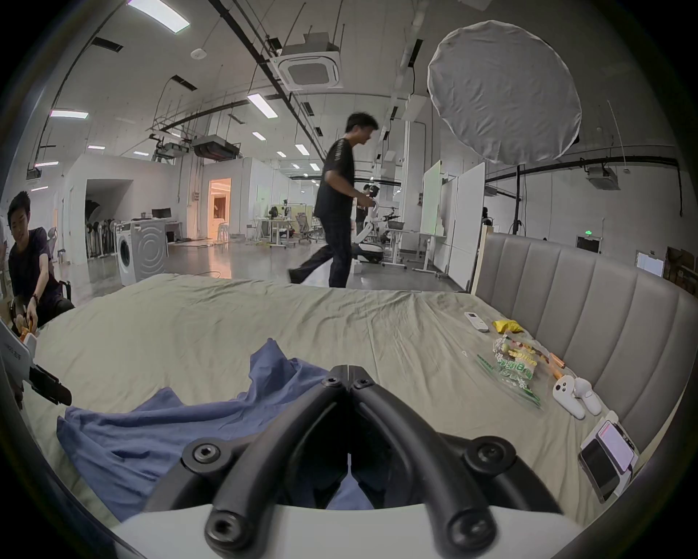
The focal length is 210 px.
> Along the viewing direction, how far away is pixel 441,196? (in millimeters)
It's roughly 3690 mm from the lens.
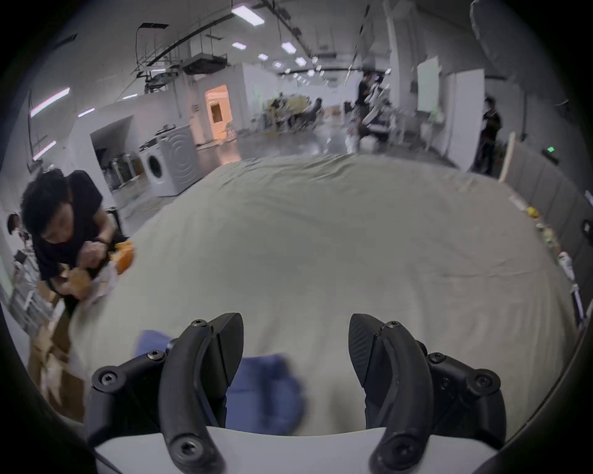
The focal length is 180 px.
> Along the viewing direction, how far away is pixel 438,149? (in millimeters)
It's roughly 2581 mm from the lens.
